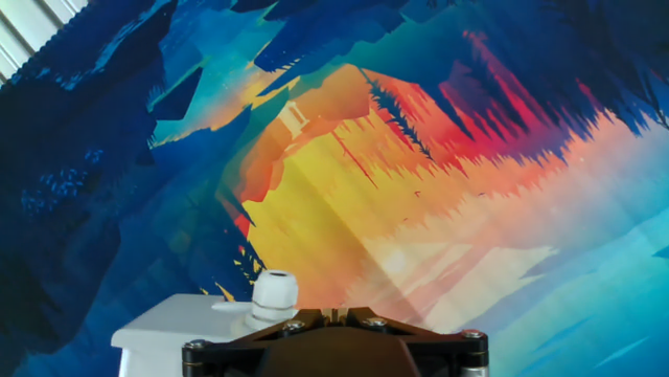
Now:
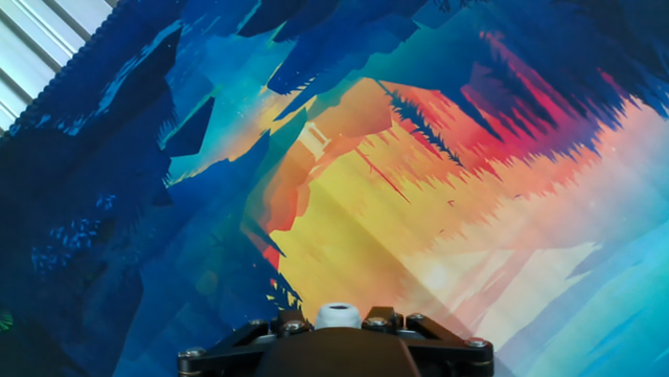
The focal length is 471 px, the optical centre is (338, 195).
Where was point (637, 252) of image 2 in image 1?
[591, 262]
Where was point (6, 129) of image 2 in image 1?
[8, 77]
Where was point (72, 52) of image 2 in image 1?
[75, 11]
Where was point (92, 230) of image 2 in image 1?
[79, 181]
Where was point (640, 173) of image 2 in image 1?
[605, 185]
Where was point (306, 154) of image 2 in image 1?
[284, 132]
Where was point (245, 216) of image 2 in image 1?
[221, 184]
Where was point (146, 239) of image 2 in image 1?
[128, 195]
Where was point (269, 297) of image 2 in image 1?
[236, 263]
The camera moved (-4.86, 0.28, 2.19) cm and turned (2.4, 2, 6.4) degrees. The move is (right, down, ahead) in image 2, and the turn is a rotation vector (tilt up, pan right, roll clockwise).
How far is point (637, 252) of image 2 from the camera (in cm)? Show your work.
Same point in image 1: (591, 262)
Lens distortion: small
With the camera's turn undone = (591, 262) rotated by (-2.4, -2, -6.4) degrees = (578, 253)
Parallax in x = 578 - 637 = -59 px
Pixels from centre = 578 - 338 = 240 px
Depth = (focal length * move right - pixels from centre * move ahead) / parallax = (471 * (-4.86) - 240 * 2.19) / (-59) = (-2289.06 - 525.6) / (-59) = -2814.66 / (-59) = 47.7 cm
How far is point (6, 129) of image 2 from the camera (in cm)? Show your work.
Same point in image 1: (8, 77)
Lens distortion: small
With the camera's turn undone = (8, 77) rotated by (-2.4, -2, -6.4) degrees = (-25, 134)
Parallax in x = -25 - 6 = -31 px
Pixels from centre = -25 - 338 = -363 px
Depth = (focal length * move right - pixels from centre * move ahead) / parallax = (471 * (-4.86) - (-363) * 2.19) / (-31) = (-2289.06 - (-794.97)) / (-31) = -1494.09 / (-31) = 48.2 cm
